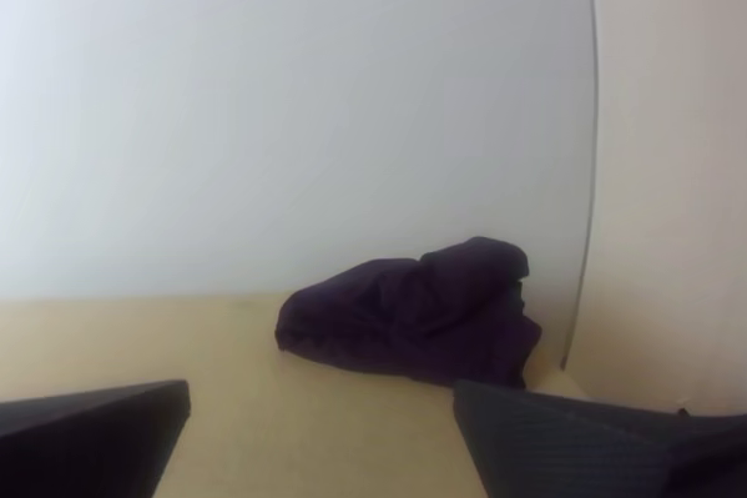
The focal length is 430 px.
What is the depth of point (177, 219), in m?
0.642
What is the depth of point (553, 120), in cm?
63.4
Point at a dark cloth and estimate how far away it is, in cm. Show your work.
Location: (422, 318)
Endpoints: (282, 307), (523, 312)
Span in pixels = √((523 - 282)² + (312 - 307)²) = 241 px
Actual span ≈ 22.7 cm
Distance from the camera = focal length · actual span / span in pixels = 430 · 22.7 / 241 = 40.5 cm
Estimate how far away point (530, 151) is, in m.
0.651
